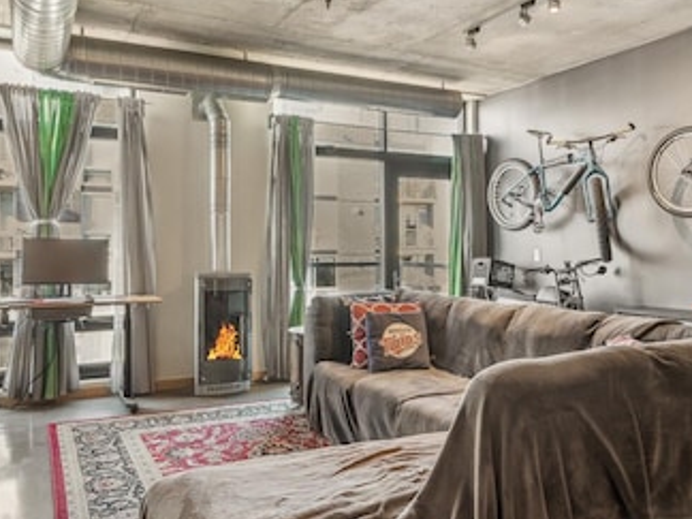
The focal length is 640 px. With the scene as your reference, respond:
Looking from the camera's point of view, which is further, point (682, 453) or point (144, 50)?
point (144, 50)

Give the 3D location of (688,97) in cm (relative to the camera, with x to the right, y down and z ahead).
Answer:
(277, -132, 507)

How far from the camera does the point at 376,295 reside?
15.6 ft

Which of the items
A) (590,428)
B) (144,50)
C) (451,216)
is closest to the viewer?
(590,428)

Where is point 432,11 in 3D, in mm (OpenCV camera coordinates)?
(659, -1884, 4798)

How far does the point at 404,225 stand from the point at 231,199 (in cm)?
204

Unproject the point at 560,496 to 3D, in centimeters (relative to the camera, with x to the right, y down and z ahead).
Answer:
(57, 62, 170)

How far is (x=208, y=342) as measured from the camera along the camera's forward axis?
18.4ft

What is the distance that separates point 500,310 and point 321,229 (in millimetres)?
3147

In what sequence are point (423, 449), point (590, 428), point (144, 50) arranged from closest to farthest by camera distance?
point (590, 428) → point (423, 449) → point (144, 50)

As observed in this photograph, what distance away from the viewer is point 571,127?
20.4ft

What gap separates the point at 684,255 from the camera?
515 cm

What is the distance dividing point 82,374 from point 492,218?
14.9 feet

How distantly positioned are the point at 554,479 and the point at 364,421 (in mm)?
2164

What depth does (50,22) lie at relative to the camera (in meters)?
3.86

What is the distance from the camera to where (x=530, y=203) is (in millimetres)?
6617

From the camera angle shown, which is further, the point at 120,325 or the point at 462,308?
the point at 120,325

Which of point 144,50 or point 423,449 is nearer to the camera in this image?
point 423,449

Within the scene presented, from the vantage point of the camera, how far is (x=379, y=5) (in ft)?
15.3

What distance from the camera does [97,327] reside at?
19.4ft

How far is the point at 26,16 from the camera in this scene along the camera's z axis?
3.79 metres

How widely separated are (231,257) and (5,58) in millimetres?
2561

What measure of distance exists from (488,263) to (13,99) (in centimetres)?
473
